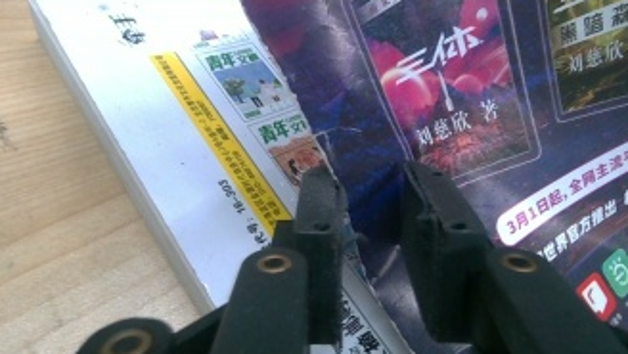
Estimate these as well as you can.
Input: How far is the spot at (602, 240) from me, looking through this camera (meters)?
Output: 0.133 m
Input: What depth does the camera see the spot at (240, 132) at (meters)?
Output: 0.138 m
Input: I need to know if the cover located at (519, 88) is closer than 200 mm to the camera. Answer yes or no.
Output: yes
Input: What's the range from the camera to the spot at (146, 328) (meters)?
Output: 0.061 m
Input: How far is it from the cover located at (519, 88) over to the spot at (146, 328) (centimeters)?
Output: 10.3 cm
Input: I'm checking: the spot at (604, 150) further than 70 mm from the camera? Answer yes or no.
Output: yes
